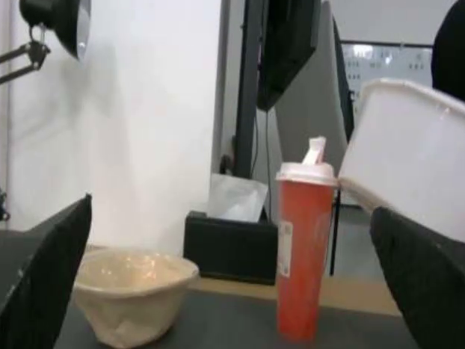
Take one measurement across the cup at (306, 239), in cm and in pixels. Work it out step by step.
Physical size ~ 6.7 cm
Endpoints: (278, 239), (327, 239)
Size in pixels = 327 - 278 = 49 px
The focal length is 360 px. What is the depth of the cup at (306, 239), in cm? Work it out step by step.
Distance from the camera = focal length * physical size / size in pixels = 360 * 6.7 / 49 = 49.2 cm
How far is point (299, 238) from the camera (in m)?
0.50
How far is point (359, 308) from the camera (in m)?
0.66
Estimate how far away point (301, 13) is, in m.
0.84
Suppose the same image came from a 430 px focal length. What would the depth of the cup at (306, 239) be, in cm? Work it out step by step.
Distance from the camera = focal length * physical size / size in pixels = 430 * 6.7 / 49 = 58.8 cm
